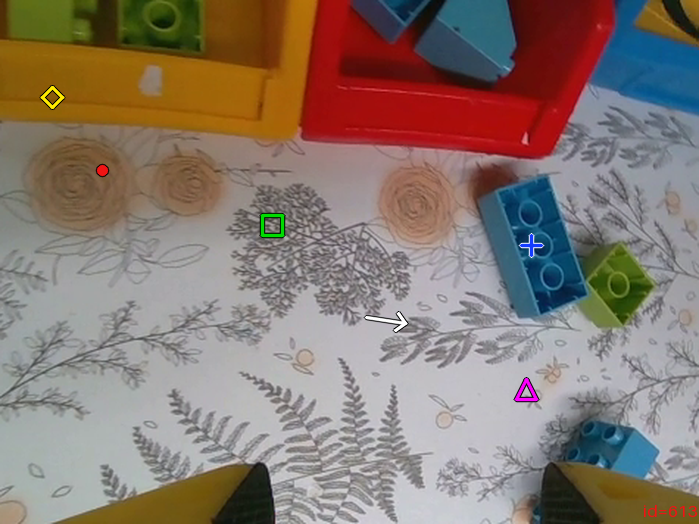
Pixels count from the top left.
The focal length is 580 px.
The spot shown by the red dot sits 0.246 m from the camera.
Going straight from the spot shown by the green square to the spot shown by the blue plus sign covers 0.121 m.
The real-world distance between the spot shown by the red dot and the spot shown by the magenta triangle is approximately 0.219 m.
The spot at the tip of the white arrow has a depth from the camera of 0.270 m.
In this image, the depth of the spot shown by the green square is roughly 0.261 m.
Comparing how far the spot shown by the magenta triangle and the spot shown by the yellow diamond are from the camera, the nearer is the spot shown by the yellow diamond.
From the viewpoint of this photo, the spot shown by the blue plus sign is 0.268 m away.
